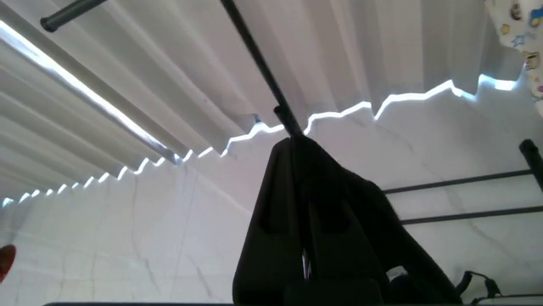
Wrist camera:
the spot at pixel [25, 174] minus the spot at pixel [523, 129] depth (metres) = 0.96
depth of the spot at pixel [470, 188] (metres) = 1.09
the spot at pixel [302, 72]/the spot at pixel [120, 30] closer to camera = spot at pixel [120, 30]
